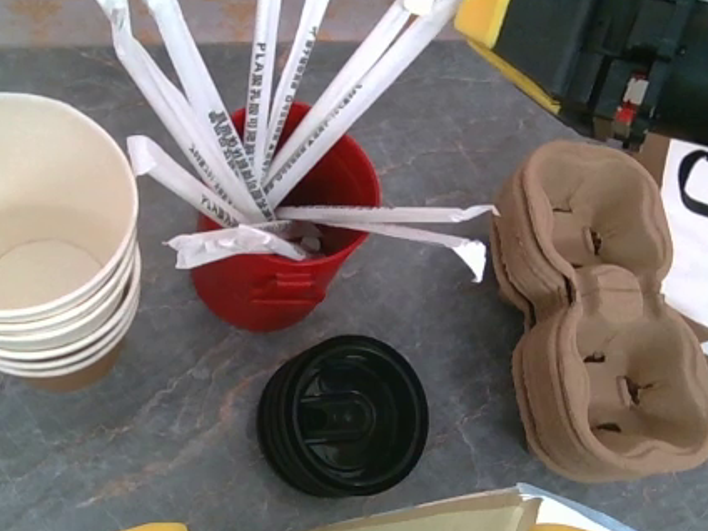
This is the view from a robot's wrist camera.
(1) Is the red cup near x=274, y=278 at less than 600 mm from the camera? Return JSON.
Solution: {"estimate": true}
(2) Would you say pixel x=369, y=12 lies more than 1000 mm from where the camera is? Return JSON.
Solution: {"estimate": false}
(3) Can you tell me whether pixel x=187, y=381 or pixel x=398, y=273 is closer to the camera? Return JSON.
Solution: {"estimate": "pixel x=187, y=381"}
(4) Where along the depth axis is pixel x=47, y=433, counting from the camera? [millimetres] A rough figure will do. Return JSON.
Solution: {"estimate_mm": 367}
(5) Kindly provide the distance between the red cup near x=274, y=278 and pixel x=187, y=381. [millimetres] A rough figure will do. Return JSON.
Solution: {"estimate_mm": 108}
(6) Check: pixel x=381, y=421 nearer than 800 mm to camera? Return JSON.
Solution: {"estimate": true}
